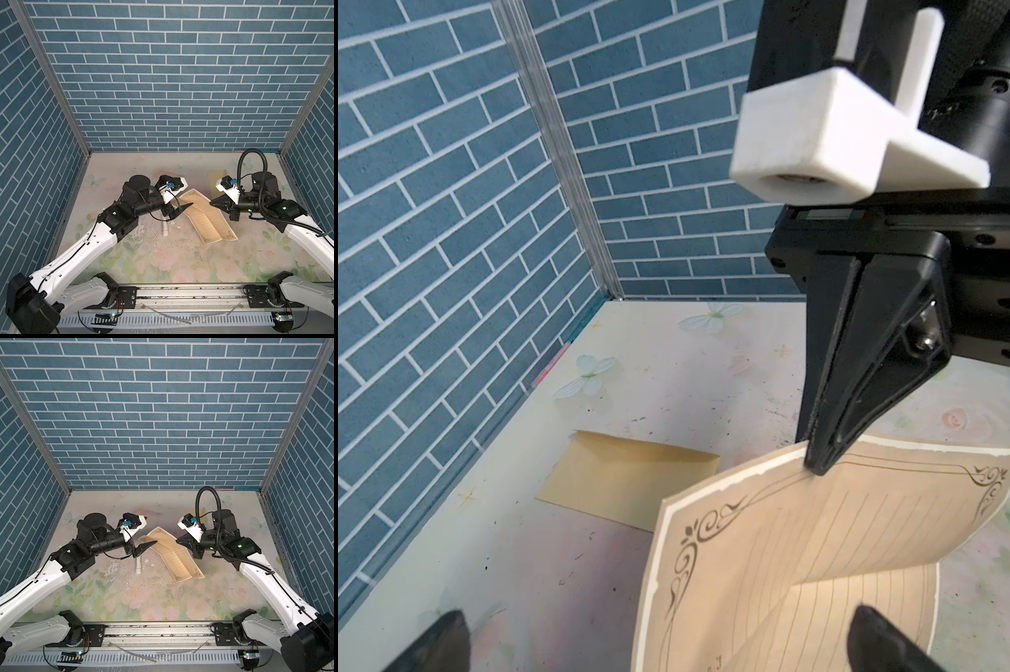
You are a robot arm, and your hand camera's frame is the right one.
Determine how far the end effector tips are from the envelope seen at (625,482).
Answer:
42.4 cm.
